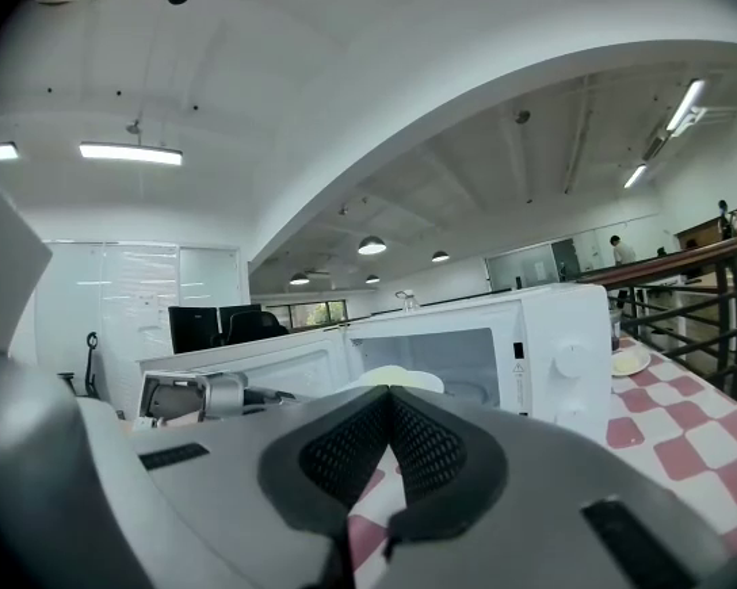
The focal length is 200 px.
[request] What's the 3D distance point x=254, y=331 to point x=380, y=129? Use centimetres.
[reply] The actual distance between point x=254, y=331 and point x=380, y=129 is close to 163.4 cm.
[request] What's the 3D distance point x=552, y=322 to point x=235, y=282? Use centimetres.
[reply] The actual distance between point x=552, y=322 and point x=235, y=282 is close to 370.9 cm.
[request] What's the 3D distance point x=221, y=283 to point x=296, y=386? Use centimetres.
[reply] The actual distance between point x=221, y=283 and point x=296, y=386 is close to 336.9 cm.
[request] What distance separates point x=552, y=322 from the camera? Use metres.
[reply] Looking through the camera, point x=552, y=322 is about 0.173 m away.
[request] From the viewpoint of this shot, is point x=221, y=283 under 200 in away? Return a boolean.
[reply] true
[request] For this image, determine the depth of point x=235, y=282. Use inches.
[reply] In this image, the depth of point x=235, y=282 is roughly 119.7 in.
